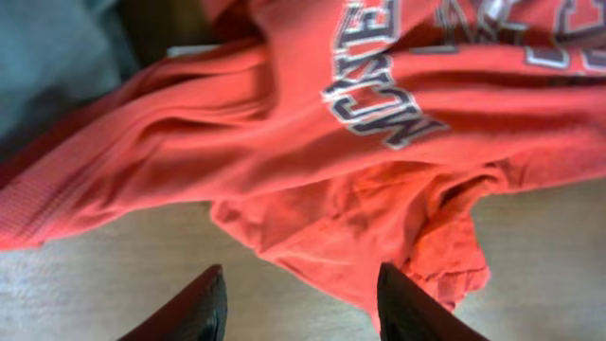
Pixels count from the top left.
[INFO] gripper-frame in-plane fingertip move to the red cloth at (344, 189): Right by 3cm, down by 3cm
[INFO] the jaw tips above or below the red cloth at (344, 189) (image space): Below
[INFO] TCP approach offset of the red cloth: 11cm
